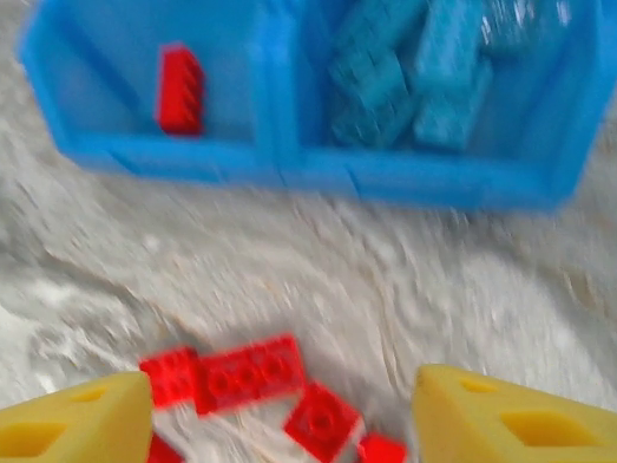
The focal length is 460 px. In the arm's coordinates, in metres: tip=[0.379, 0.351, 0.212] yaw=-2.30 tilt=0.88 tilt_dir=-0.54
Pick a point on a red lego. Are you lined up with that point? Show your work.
Red lego: pixel (323, 422)
Spot straight below the gripper: (352, 407)
Error right in the picture ≈ -0.017 m
Error up in the picture ≈ -0.007 m
Picture right, in the arm's axes = (cos(yaw), sin(yaw)) = (cos(-2.30), sin(-2.30)) = (-0.666, -0.746)
Picture up, in the arm's axes = (-sin(yaw), cos(yaw)) = (0.746, -0.666)
Move = error right · picture right + error up · picture up = -0.017 · (-0.666, -0.746) + (-0.007) · (0.746, -0.666) = (0.006, 0.017) m
New position = tip + move = (0.379, 0.351) + (0.006, 0.017) = (0.385, 0.368) m
Distance to move = √(0.006² + 0.017²) = 0.018 m
Lined up (within 0.02 m)? 0.018 < 0.02, so yes
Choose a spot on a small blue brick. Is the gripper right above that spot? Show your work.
Small blue brick: pixel (446, 56)
Spot straight below the gripper: (352, 407)
Error right in the picture ≈ 0.075 m
Error up in the picture ≈ 0.194 m
Picture right, in the arm's axes = (cos(yaw), sin(yaw)) = (cos(-2.30), sin(-2.30)) = (-0.666, -0.746)
Picture up, in the arm's axes = (-sin(yaw), cos(yaw)) = (0.746, -0.666)
Move = error right · picture right + error up · picture up = 0.075 · (-0.666, -0.746) + 0.194 · (0.746, -0.666) = (0.095, -0.185) m
New position = tip + move = (0.379, 0.351) + (0.095, -0.185) = (0.474, 0.166) m
Distance to move = √(0.095² + (-0.185)²) = 0.208 m
Lined up (within 0.02 m)? 0.208 ≥ 0.02, so no
